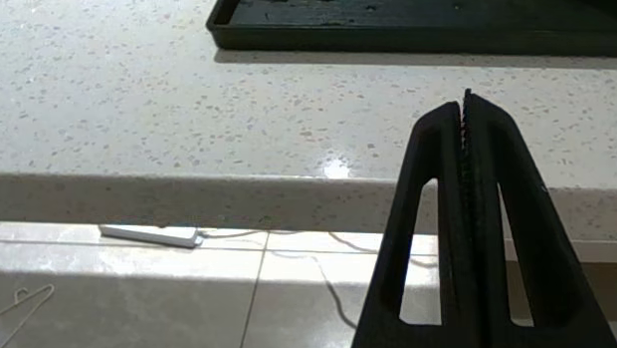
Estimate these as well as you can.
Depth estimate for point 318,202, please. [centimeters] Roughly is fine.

Looks like 30 cm.

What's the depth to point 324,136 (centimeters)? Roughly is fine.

It's roughly 32 cm from the lens.

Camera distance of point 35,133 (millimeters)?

The depth is 343 mm.

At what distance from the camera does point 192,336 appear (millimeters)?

Roughly 1150 mm from the viewpoint.

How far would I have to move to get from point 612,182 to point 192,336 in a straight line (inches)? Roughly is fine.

38 in or so.

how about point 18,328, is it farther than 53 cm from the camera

yes

